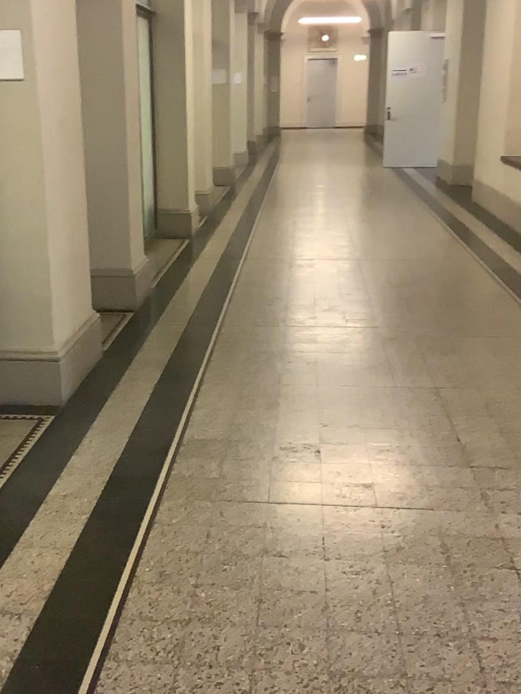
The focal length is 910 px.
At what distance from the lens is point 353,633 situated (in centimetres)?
259

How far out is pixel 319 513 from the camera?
331 cm

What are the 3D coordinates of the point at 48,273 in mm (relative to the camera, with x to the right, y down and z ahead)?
(-1017, -352, 4332)

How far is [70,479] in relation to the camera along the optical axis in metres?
3.58

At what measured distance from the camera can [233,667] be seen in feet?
7.94

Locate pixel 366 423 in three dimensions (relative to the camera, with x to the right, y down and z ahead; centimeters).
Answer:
(48, 35, 416)

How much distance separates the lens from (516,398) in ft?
14.8

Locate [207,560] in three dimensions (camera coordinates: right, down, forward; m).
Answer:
(-0.17, 0.70, 2.98)

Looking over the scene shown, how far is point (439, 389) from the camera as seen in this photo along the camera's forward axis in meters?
4.60

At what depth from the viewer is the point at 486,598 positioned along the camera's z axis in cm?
277

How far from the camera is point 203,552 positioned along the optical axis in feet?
9.95

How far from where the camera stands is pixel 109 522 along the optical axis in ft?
10.6
